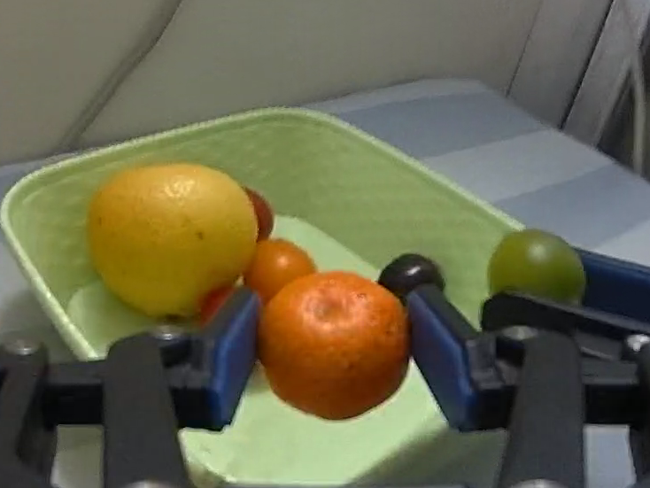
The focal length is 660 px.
How far should the jaws open to grab the big lemon at <172, 237>? I need it in inches. Number only. Answer: 2.5
please estimate depth for the green tray at <400, 184>
I need it in inches. Number only. Answer: 12.0
i need the depth for the big lemon at <172, 237>
I need it in inches. Number only. Answer: 8.7
